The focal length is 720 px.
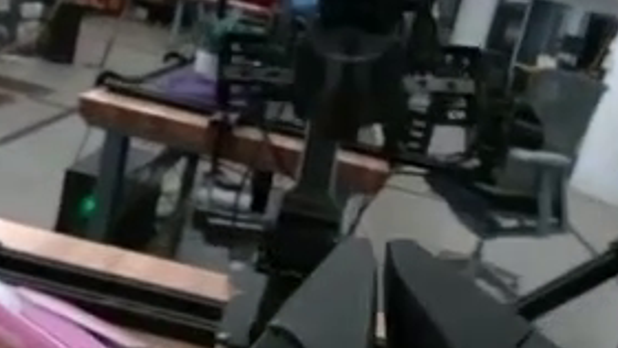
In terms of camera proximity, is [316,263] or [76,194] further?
[76,194]

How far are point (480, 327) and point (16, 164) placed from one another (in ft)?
13.02

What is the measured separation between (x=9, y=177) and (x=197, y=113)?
2065 millimetres

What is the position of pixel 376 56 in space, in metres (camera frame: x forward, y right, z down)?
(0.498, 0.047, -0.083)

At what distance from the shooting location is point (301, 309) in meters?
0.08

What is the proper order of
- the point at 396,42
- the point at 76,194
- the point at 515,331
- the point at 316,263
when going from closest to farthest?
the point at 515,331 → the point at 396,42 → the point at 316,263 → the point at 76,194

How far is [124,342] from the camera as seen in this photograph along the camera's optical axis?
2.178 ft

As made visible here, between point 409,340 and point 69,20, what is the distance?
602.5cm

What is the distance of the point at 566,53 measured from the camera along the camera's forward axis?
5.31 meters

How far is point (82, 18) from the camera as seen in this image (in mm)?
5694

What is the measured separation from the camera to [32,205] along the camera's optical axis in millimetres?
3269

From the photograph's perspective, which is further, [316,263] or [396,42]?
[316,263]

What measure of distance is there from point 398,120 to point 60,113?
15.426 feet

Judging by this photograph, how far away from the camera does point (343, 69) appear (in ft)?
1.63

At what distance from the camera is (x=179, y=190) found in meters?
2.76

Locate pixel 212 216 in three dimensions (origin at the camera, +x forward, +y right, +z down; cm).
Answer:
(278.5, -37.0, 16.4)

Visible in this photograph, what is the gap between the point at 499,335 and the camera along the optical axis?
7.2 centimetres

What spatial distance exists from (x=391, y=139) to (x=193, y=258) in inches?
88.17

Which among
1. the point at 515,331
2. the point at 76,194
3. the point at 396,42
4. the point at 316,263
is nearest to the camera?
the point at 515,331

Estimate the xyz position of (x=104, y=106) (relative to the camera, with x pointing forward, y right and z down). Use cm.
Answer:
(177.5, -50.4, -16.8)

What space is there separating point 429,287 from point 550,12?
5681mm

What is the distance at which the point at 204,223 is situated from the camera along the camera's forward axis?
278.1 cm
